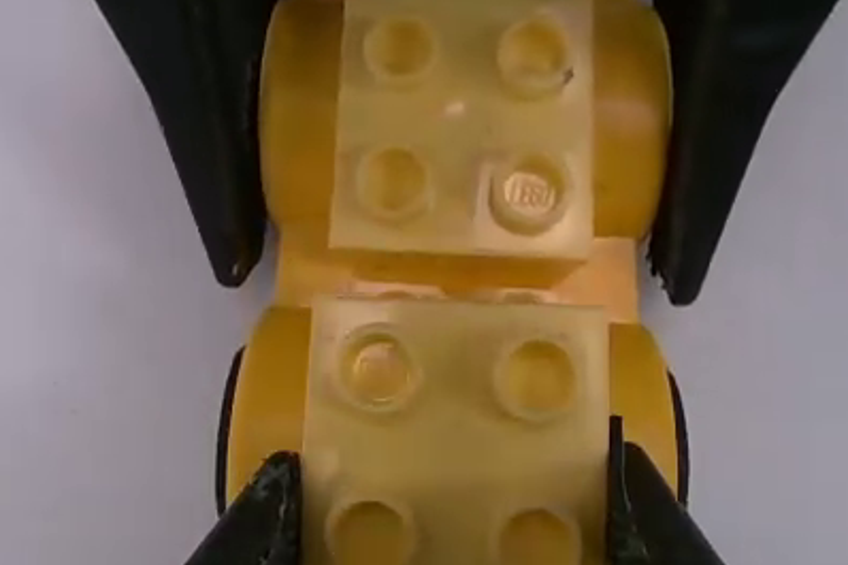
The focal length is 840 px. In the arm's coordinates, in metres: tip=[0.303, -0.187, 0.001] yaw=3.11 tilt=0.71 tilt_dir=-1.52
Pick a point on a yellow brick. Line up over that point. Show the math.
Yellow brick: pixel (457, 534)
Going straight down, the gripper lands at: (441, 479)
Gap right in the picture ≈ 0.004 m
Gap up in the picture ≈ -0.001 m
Picture right, in the arm's axes = (cos(yaw), sin(yaw)) = (cos(3.11), sin(3.11)) = (-1.000, 0.032)
Picture up, in the arm's axes = (-sin(yaw), cos(yaw)) = (-0.032, -1.000)
Move = gap right * picture right + gap up * picture up = 0.004 * (-1.000, 0.032) + (-0.001) * (-0.032, -1.000) = (-0.004, 0.001) m
Goal = tip + move = (0.303, -0.187) + (-0.004, 0.001) = (0.299, -0.186) m
Length of the move = sqrt((-0.004)^2 + 0.001^2) = 0.004 m
Lined up to begin with (within 0.02 m)? 0.004 < 0.02, so yes
